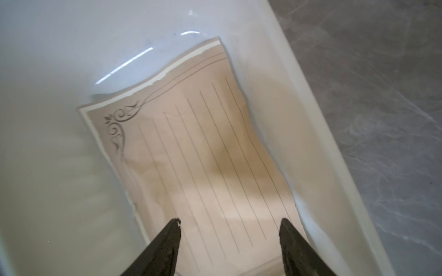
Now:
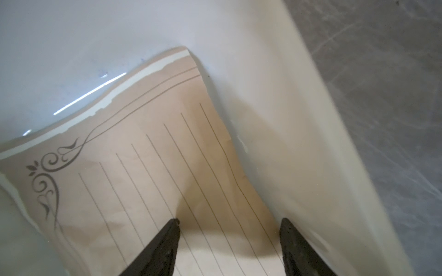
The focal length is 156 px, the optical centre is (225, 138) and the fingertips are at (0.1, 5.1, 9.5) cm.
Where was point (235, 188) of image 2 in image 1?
[247, 140]
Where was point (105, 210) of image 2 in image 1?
[153, 152]
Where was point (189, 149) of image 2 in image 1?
[216, 110]
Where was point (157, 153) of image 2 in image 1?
[193, 112]
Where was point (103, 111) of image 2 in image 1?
[158, 82]
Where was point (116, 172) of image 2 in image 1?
[162, 125]
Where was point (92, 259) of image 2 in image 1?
[144, 184]
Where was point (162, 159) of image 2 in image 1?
[196, 116]
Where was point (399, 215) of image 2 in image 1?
[383, 128]
